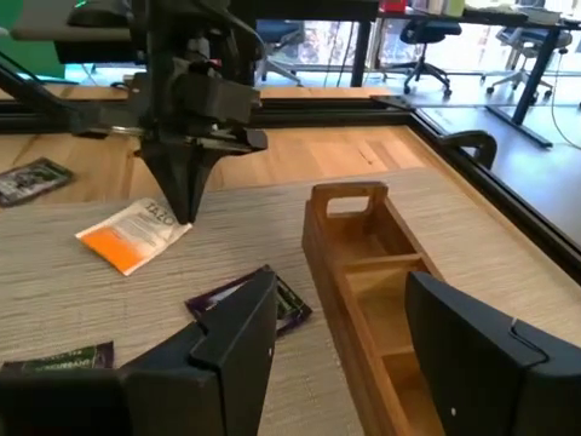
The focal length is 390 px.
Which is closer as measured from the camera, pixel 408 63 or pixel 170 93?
pixel 170 93

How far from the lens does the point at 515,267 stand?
36.6 cm

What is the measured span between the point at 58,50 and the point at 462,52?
3.649 meters

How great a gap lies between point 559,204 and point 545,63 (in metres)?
1.314

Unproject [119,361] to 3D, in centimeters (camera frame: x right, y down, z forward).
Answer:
(-11.2, 9.4, 26.3)

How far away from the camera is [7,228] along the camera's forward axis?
36.5cm

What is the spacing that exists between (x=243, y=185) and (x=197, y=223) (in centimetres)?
8.4

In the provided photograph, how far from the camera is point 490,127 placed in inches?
117.66

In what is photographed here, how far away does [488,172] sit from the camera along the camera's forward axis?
19.07 inches

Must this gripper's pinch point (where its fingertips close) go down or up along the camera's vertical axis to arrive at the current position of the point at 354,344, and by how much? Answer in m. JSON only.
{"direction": "down", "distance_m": 0.060}

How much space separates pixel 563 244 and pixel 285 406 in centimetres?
31.7

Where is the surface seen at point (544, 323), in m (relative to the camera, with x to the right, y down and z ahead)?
(0.209, 0.088, 0.310)

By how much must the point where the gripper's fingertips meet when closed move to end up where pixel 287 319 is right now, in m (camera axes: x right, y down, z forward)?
(-0.018, 0.057, 0.190)

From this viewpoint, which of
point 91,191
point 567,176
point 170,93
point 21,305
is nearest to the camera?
point 21,305

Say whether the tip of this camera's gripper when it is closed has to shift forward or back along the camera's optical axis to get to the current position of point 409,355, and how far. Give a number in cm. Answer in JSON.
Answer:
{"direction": "forward", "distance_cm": 12.1}

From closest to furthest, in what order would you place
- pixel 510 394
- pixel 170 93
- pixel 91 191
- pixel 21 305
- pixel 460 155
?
pixel 510 394 < pixel 21 305 < pixel 170 93 < pixel 91 191 < pixel 460 155

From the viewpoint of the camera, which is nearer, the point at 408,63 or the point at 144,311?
the point at 144,311

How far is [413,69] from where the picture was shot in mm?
3446

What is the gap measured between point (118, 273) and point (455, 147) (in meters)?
0.449

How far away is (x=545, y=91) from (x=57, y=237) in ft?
13.554

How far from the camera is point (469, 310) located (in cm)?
7.7

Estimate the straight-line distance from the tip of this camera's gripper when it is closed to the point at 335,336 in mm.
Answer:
190

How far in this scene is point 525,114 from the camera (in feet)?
10.067

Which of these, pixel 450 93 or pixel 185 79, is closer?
pixel 185 79

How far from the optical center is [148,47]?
1.096 feet

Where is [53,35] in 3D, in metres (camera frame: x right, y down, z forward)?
(-0.412, -0.318, 0.705)

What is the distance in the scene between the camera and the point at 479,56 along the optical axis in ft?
11.649
